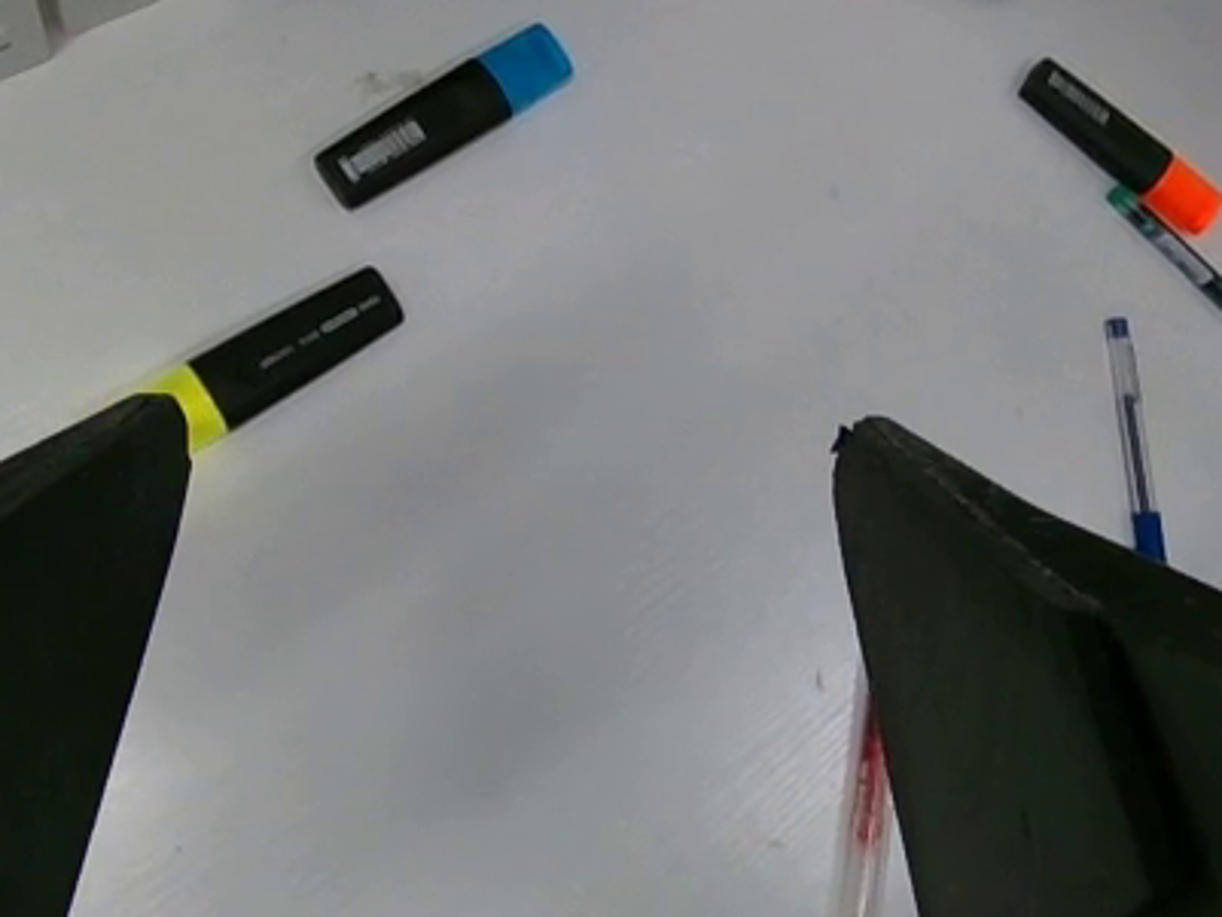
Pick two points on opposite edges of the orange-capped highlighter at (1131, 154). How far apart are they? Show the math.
True size ~ 10.6 cm
Opposite edges: (1035, 71), (1211, 222)
Size in pixels = sqrt((1211 - 1035)**2 + (222 - 71)**2) = 232 px
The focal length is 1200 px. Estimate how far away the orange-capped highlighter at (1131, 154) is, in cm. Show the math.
Distance = focal length * true size / size in pixels = 1200 * 10.6 / 232 = 54.8 cm
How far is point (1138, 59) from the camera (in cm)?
57.1
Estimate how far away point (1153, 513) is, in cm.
50.1
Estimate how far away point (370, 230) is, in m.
0.438
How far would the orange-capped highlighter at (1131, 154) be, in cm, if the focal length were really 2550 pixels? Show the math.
Distance = focal length * true size / size in pixels = 2550 * 10.6 / 232 = 116.5 cm
